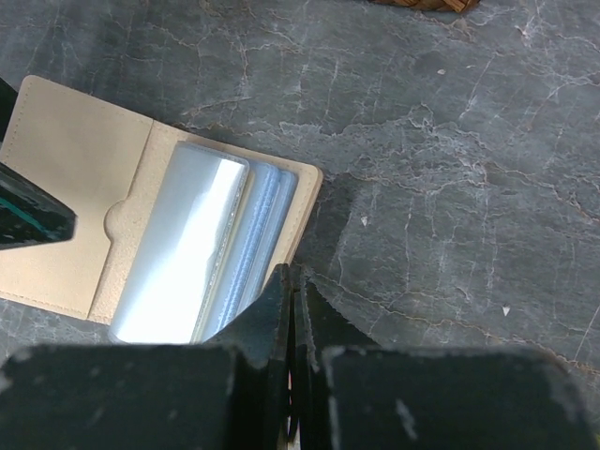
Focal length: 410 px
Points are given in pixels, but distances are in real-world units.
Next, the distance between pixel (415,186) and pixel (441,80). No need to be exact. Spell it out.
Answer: Forty-nine millimetres
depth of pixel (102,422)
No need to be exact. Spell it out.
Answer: Thirty millimetres
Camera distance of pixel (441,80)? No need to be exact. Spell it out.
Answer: One hundred eighty-two millimetres
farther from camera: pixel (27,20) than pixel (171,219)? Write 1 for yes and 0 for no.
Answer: 1
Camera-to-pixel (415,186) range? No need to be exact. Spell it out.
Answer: One hundred eighty-three millimetres
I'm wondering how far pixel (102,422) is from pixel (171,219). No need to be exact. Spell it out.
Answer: One hundred forty-seven millimetres
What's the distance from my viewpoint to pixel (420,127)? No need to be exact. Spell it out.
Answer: One hundred eighty-three millimetres
